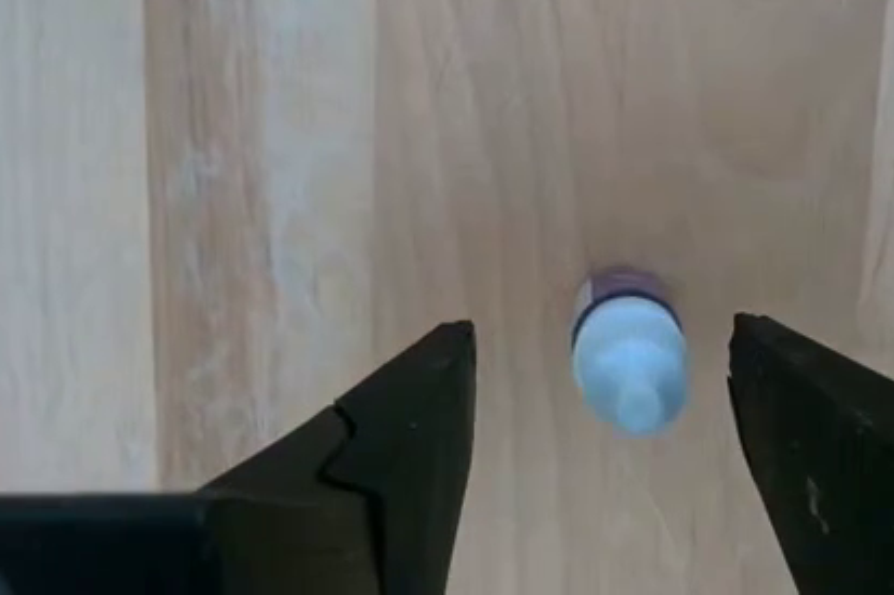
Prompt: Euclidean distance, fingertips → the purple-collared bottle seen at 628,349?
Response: approximately 7 millimetres

